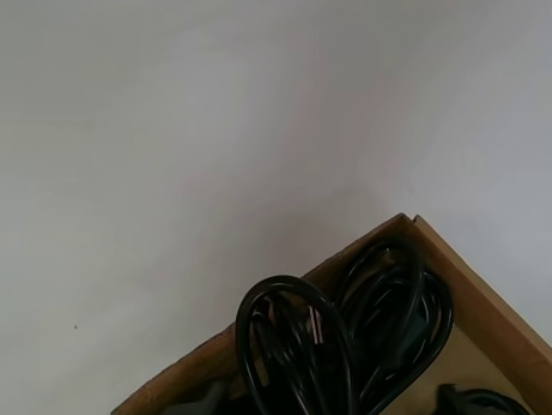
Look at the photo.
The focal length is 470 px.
1. Depth-wise, which is further back, point (47, 36) or point (64, 358)?
Point (47, 36).
2. Which is farther away in this picture, point (11, 202) or point (446, 54)?
Point (446, 54).
3. Determine whether point (478, 238) or point (493, 299) is closer to the camera.
Point (493, 299).
4. Work out how far point (121, 264) is from the camera's viewpoint. Roughly is fine. Write numbers in words.
Three hundred two millimetres.
5. How far would I have to move to get from point (446, 54) to point (478, 238) in a straight line? Roughly is fine. Write numbers in words.
One hundred sixty-three millimetres.
